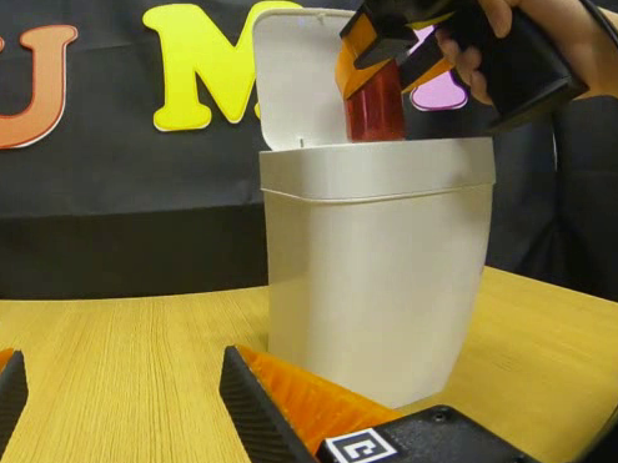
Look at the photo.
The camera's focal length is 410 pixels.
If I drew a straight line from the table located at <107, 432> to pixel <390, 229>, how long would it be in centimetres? 30.4
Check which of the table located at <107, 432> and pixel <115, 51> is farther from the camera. pixel <115, 51>
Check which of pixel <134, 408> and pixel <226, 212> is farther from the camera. pixel <226, 212>
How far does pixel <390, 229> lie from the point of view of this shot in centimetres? 29.8
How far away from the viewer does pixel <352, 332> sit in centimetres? 31.5
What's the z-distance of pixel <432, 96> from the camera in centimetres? 79.3
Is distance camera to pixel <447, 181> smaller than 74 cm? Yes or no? Yes.
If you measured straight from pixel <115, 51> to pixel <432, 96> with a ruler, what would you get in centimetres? 65.6
